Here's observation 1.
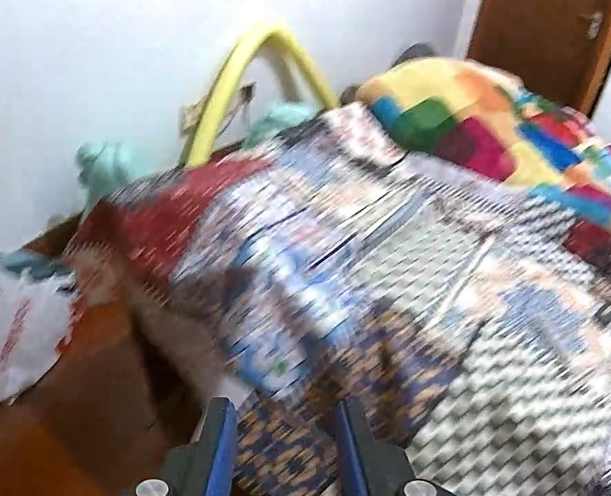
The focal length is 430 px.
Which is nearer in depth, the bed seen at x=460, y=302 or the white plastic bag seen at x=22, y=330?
bed
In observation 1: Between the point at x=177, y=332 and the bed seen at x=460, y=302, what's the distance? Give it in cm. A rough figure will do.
33
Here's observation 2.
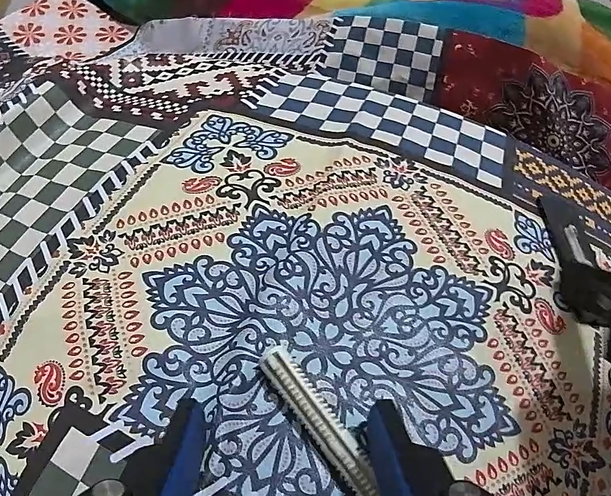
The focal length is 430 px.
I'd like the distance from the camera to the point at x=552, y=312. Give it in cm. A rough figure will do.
16
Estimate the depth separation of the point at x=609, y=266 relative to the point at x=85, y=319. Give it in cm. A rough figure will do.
4
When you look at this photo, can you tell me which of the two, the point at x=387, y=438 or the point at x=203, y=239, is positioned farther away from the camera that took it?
point at x=203, y=239
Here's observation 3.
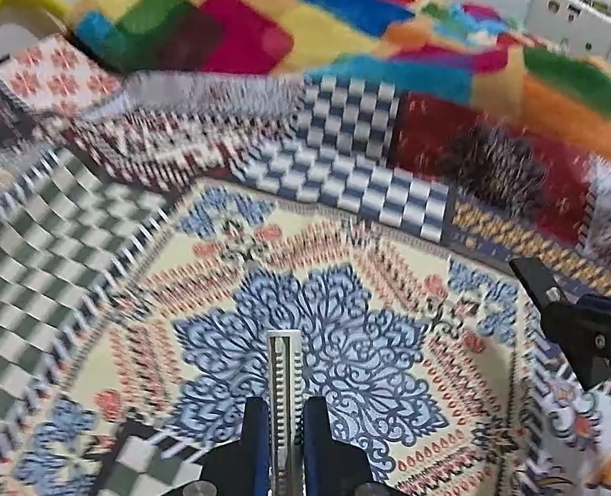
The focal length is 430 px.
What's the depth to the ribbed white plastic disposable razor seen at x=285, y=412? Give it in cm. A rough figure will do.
11
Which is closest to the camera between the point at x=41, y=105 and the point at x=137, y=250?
point at x=137, y=250
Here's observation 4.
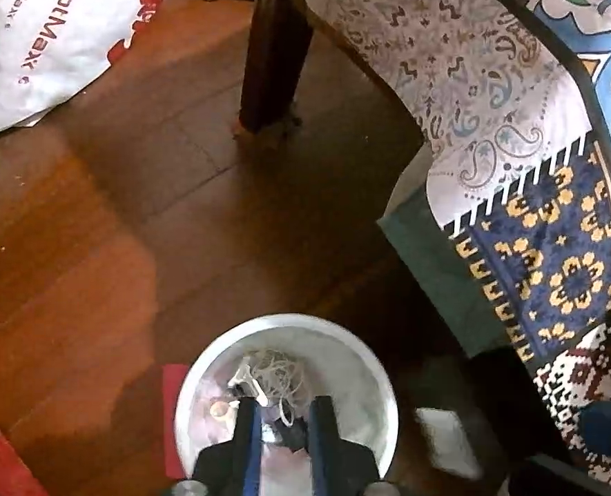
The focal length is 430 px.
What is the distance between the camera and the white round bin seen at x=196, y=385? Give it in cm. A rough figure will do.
31
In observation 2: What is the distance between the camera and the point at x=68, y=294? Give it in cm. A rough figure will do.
14
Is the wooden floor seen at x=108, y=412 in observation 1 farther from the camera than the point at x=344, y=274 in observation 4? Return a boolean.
true
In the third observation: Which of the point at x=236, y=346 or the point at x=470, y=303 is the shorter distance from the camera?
point at x=236, y=346
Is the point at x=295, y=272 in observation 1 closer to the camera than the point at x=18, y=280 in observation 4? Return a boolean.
true
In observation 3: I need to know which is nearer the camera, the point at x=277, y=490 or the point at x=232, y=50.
point at x=277, y=490
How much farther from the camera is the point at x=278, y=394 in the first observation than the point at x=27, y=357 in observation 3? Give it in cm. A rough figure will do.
21
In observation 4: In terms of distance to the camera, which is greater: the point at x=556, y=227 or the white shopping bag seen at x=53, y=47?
white shopping bag seen at x=53, y=47
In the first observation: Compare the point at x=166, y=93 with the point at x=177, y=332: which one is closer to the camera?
point at x=177, y=332
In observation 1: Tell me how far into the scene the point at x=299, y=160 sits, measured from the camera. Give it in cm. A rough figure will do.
58
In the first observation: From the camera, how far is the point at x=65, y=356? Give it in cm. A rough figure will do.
82
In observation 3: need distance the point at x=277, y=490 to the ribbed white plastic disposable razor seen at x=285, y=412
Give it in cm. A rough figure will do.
2
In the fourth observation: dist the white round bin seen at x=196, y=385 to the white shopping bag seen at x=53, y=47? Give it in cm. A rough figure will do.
51
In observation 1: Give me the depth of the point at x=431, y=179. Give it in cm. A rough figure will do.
79
